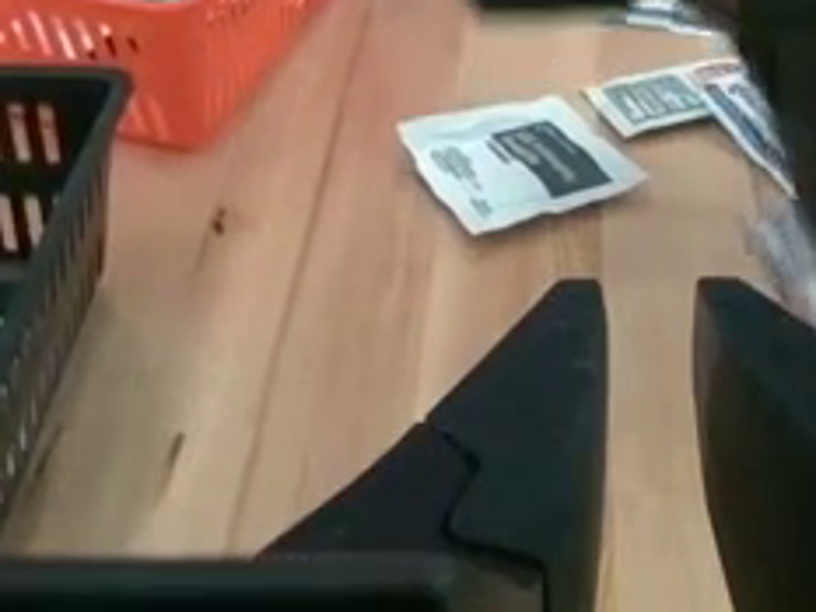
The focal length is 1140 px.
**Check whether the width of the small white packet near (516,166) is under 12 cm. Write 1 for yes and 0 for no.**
1

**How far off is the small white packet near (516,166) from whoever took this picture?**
32.7 cm.

